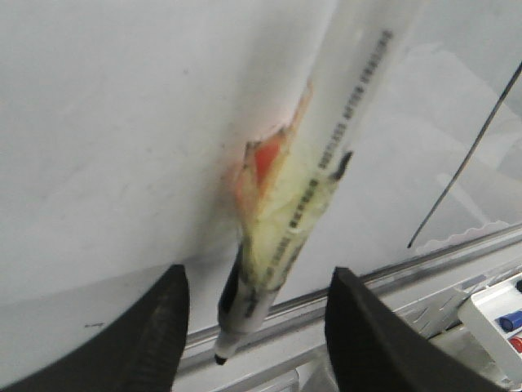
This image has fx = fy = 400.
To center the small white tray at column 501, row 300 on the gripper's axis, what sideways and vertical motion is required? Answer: 272 mm to the right, 213 mm down.
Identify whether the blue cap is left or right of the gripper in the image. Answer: Right.
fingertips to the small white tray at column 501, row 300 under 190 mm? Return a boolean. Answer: False
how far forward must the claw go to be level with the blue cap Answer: Approximately 245 mm.
